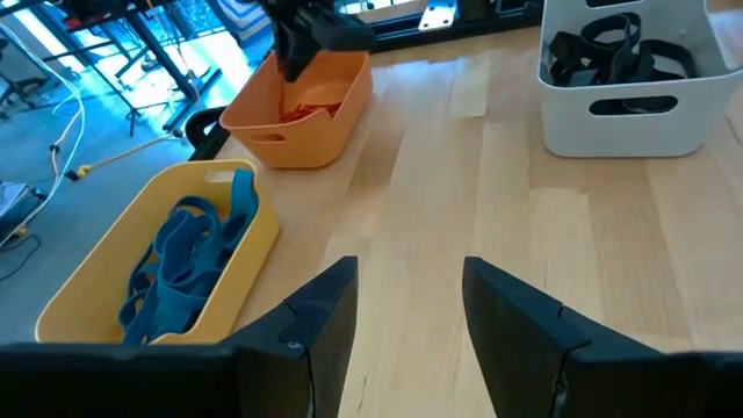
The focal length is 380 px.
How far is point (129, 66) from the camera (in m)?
3.514
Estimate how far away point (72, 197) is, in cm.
259.0
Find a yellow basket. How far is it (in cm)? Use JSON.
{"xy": [78, 319], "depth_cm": 32.8}
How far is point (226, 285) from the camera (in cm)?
32.6
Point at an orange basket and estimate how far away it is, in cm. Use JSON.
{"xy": [303, 143], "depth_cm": 41.9}
